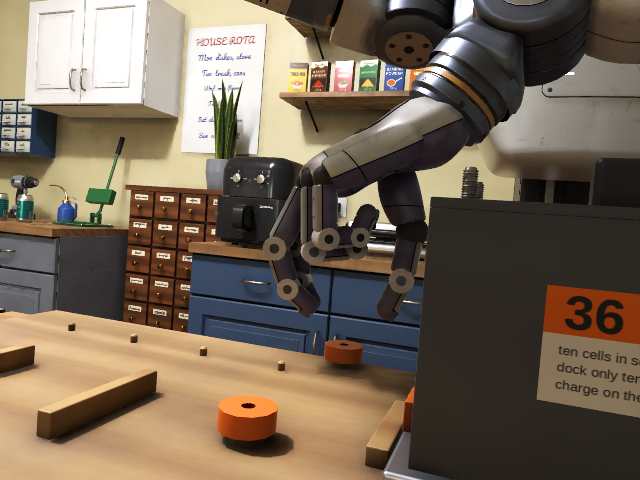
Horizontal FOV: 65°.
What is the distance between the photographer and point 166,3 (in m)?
2.337

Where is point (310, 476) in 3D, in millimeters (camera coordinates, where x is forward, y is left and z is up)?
(199, 4, -93)

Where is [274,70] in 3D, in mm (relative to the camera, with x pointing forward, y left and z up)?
(2317, 209, 777)

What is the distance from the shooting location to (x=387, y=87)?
6.353ft

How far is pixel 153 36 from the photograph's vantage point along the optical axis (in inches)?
89.49

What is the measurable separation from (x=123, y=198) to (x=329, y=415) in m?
2.586

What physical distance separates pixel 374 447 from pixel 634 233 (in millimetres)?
127

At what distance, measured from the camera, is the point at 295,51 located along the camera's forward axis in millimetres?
2281

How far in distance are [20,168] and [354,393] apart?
10.250 ft

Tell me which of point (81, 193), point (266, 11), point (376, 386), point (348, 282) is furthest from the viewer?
point (81, 193)

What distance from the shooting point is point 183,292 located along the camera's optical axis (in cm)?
218.2

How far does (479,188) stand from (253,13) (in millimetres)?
2370

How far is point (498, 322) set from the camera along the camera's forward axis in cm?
17.9

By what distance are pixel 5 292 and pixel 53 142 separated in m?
1.030

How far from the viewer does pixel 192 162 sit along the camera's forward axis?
2473 millimetres

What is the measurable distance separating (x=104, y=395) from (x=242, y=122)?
223.0cm

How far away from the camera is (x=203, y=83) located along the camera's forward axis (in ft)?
7.989

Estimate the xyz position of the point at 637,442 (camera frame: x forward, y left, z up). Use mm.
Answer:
(165, -104, -66)

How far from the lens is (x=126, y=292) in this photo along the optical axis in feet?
7.498

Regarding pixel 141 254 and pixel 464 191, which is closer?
pixel 464 191

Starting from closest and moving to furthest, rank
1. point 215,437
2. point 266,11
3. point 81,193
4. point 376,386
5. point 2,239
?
point 215,437, point 376,386, point 2,239, point 266,11, point 81,193

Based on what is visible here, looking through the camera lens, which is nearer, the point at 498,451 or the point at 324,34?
the point at 498,451

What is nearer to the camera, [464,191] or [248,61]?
[464,191]
